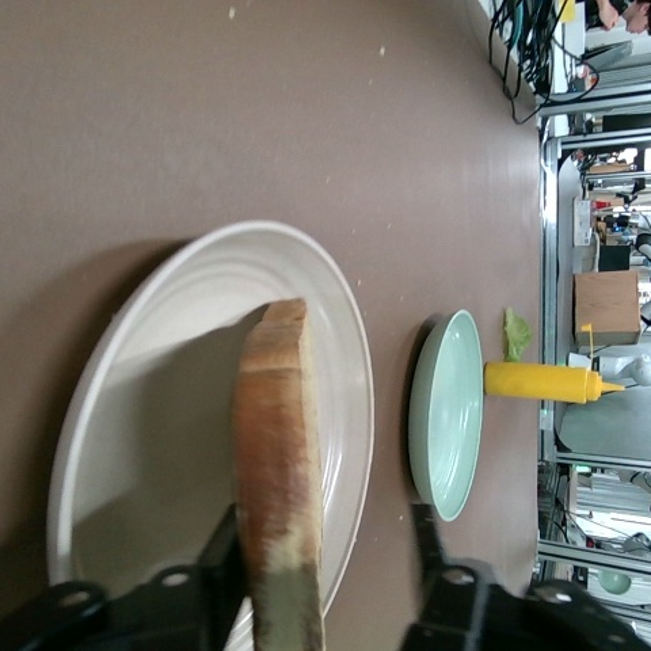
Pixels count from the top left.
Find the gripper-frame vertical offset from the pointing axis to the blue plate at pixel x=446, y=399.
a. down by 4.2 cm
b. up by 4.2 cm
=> a. down by 4.2 cm
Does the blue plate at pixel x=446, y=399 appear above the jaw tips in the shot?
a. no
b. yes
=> b. yes
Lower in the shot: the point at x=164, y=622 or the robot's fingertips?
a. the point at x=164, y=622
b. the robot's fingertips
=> a. the point at x=164, y=622
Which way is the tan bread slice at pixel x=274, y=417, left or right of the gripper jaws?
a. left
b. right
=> a. left
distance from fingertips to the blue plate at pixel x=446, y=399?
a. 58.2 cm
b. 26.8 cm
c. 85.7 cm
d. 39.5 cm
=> d. 39.5 cm
